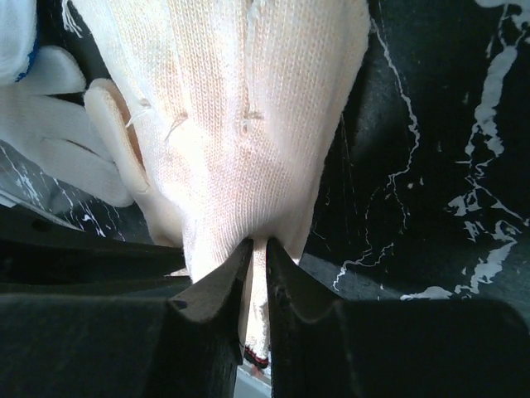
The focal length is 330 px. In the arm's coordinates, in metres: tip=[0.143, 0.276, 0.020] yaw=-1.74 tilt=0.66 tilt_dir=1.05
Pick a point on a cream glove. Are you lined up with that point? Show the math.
Cream glove: at (234, 87)
Where the gripper would land if it went straight down: (271, 234)
Gap right in the image ~ -0.006 m
Gap up in the image ~ 0.071 m
Image right, in the arm's axes = (cos(yaw), sin(yaw)) = (cos(-1.74), sin(-1.74)) = (-0.168, -0.986)
Image up, in the arm's axes = (-sin(yaw), cos(yaw)) = (0.986, -0.168)
Move = gap right * image right + gap up * image up = -0.006 * (-0.168, -0.986) + 0.071 * (0.986, -0.168) = (0.071, -0.006) m
New position = tip + move = (0.143, 0.276) + (0.071, -0.006) = (0.214, 0.270) m
Distance to move = sqrt(0.071**2 + (-0.006)**2) = 0.071 m
Lined up (within 0.02 m)? 0.071 >= 0.02, so no
